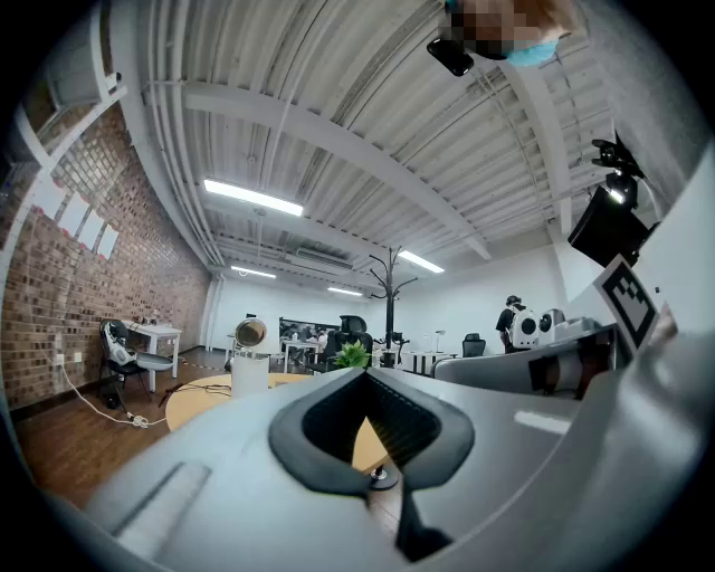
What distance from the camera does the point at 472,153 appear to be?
4.637ft

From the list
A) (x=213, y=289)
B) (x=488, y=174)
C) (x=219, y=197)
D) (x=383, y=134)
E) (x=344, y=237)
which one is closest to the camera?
(x=383, y=134)

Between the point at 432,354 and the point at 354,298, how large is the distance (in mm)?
3050

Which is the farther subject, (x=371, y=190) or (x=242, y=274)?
(x=242, y=274)

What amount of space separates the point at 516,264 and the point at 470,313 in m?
1.411

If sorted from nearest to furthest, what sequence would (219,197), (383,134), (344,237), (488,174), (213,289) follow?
(383,134)
(488,174)
(219,197)
(344,237)
(213,289)

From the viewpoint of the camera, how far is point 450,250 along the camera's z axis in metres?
3.563

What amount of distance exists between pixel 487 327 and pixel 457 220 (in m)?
2.271

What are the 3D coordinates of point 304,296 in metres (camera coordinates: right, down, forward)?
(-1.694, 0.386, 4.974)

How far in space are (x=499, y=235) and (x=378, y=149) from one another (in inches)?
115.29

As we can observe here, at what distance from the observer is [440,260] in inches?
162.31

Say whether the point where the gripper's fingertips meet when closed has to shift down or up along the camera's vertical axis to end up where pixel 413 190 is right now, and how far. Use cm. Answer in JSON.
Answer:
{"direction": "up", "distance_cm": 118.3}

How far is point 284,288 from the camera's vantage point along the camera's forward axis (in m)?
4.815

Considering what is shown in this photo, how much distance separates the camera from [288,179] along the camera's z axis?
2015mm

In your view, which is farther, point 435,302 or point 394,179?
point 435,302

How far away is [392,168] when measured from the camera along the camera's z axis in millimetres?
1668

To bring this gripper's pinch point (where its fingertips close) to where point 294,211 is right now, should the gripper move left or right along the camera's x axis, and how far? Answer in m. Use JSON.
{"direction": "left", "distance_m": 0.782}

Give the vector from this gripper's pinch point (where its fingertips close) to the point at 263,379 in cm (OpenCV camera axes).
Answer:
(-35.8, 29.1, 40.2)

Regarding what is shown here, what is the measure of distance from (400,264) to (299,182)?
265.3cm

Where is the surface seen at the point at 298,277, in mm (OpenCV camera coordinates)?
(-1837, -191, 4883)

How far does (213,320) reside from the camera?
381.0 centimetres

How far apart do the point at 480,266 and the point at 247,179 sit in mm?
4653

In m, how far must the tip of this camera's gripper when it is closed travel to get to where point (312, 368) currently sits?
3.072

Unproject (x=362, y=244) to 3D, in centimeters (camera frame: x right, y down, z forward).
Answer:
(4.8, -80.5, 333.8)

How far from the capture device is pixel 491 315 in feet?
9.607

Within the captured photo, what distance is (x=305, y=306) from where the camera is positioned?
493.9cm
